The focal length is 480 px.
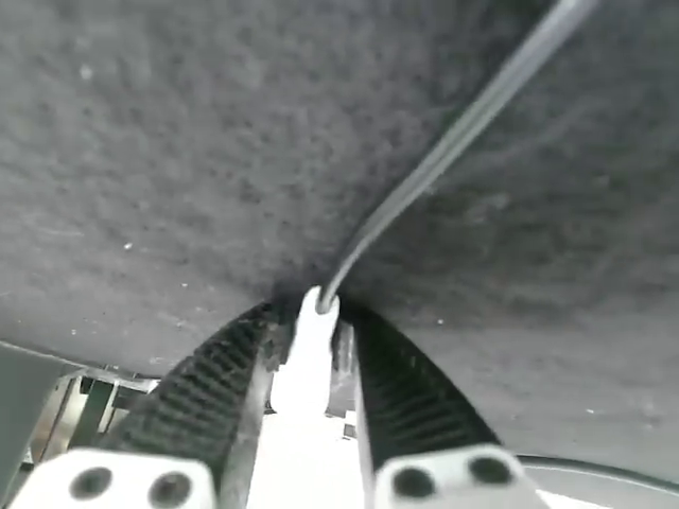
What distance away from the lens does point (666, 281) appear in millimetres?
82

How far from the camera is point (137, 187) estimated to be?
90 millimetres

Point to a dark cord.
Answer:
(456, 139)

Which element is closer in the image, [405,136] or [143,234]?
[405,136]

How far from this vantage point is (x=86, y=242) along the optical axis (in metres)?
0.12

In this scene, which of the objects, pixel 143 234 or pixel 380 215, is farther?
pixel 143 234

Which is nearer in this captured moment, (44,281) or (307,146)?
(307,146)

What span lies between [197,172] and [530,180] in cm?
5.3

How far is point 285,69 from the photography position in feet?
0.19

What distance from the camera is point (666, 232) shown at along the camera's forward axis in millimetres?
71

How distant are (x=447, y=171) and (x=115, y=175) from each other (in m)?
0.06

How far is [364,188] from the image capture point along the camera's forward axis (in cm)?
7.7

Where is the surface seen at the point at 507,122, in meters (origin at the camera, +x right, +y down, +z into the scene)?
(0.021, -0.015, 0.060)

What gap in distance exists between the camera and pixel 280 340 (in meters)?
0.12

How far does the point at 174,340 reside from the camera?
191 millimetres

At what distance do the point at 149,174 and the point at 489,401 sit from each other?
14.4 centimetres

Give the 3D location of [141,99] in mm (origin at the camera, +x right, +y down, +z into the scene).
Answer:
(-27, -21, 68)
